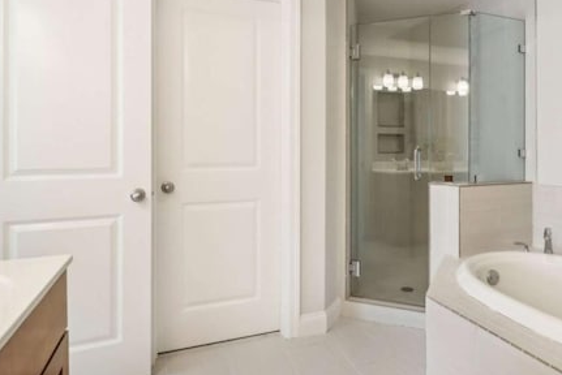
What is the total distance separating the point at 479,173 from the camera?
231 cm

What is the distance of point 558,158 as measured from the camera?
204cm

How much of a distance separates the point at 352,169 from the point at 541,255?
122 centimetres

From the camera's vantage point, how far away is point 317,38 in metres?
2.27

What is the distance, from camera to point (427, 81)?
99.8 inches

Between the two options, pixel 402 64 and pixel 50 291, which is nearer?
pixel 50 291

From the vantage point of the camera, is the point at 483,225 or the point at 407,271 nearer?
the point at 483,225

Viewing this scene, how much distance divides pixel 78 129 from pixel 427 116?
80.0 inches

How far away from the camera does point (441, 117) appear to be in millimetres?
2504

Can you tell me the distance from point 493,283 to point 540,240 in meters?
0.58

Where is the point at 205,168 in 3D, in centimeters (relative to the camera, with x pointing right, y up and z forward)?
(-41, 11, 227)

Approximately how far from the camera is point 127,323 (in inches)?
79.5

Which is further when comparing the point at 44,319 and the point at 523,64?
the point at 523,64

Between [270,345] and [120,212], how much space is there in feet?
3.62

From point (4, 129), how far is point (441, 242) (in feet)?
7.27

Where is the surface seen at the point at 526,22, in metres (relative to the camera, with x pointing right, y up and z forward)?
(1.52, 1.02, 2.17)

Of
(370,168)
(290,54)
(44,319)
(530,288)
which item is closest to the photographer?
(44,319)

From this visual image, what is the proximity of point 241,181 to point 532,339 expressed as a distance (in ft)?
5.33

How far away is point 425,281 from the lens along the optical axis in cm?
256

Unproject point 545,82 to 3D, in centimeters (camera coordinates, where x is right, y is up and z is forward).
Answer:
(156, 62, 207)

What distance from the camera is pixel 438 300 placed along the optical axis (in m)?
1.60

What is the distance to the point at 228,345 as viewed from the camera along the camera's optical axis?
2.36m

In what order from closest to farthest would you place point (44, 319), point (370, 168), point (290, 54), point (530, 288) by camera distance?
1. point (44, 319)
2. point (530, 288)
3. point (290, 54)
4. point (370, 168)
